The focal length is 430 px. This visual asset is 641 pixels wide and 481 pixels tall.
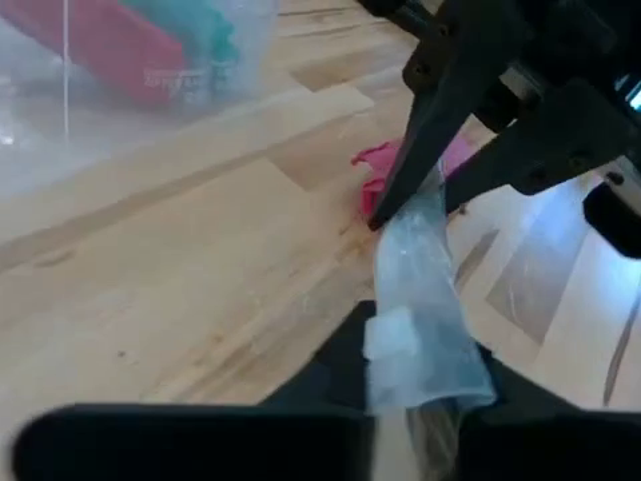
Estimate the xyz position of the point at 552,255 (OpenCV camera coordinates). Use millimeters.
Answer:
(187, 12, 341)

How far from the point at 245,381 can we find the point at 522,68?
174 mm

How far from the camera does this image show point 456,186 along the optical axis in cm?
14.8

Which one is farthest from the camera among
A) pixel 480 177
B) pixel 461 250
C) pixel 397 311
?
pixel 461 250

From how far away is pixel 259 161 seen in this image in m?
0.306

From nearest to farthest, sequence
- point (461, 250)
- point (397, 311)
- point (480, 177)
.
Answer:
point (397, 311)
point (480, 177)
point (461, 250)

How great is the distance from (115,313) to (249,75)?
243mm

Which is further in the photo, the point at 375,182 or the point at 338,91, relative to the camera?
the point at 338,91

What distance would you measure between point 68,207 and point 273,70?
0.781 ft

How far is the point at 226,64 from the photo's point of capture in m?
0.327

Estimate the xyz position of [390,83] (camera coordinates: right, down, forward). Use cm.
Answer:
(7.6, -16.9, 46.5)

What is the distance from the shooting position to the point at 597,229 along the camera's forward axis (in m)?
0.193

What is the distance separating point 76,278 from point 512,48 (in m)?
0.206

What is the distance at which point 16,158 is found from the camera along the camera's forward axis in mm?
241

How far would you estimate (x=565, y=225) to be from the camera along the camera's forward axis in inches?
14.99

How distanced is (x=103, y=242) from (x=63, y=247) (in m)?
0.018

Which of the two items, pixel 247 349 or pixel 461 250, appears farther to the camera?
pixel 461 250

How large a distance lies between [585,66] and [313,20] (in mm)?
429

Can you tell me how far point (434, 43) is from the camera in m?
0.160

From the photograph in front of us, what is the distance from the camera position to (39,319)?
0.188m

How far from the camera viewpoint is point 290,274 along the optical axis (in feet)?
0.810

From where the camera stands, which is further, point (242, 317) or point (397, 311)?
point (242, 317)

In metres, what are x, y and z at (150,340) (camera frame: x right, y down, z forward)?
(-0.077, 0.045, 0.197)
